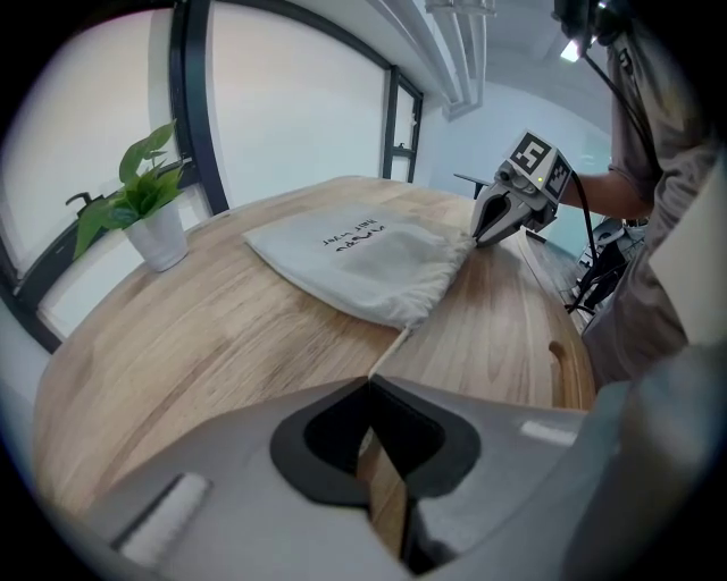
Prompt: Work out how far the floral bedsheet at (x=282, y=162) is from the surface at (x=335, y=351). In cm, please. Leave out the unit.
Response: not in frame

Prompt: Depth reading at the surface at (x=269, y=365) in cm? Leave out the unit.
Response: 11.0

Prompt: How far is the thin beige drawstring from me, looking through this camera in cm? Leave out the unit.
Response: 12.4

Prompt: nearer the camera? the surface at (x=434, y=228) or the surface at (x=401, y=211)
Response: surface at (x=434, y=228)

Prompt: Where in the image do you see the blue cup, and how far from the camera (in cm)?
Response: blue cup not found

